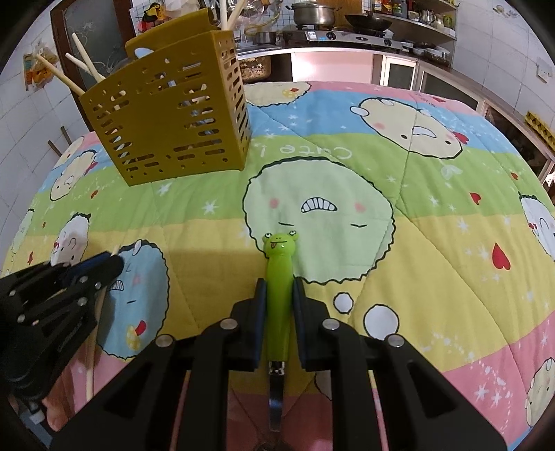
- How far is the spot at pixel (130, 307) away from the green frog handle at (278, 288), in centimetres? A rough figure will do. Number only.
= 11
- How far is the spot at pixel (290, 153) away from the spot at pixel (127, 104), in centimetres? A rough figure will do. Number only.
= 16
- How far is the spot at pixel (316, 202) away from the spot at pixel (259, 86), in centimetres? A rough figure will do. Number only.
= 28
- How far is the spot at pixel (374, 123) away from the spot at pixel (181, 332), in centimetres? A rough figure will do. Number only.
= 28
